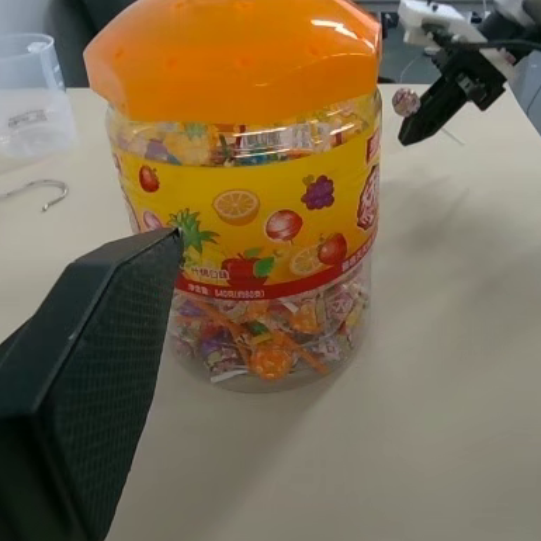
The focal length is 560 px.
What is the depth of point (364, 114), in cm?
26.2
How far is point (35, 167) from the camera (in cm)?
55.0
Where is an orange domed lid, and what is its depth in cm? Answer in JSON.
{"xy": [242, 48], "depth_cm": 22.8}
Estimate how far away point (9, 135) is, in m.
0.563
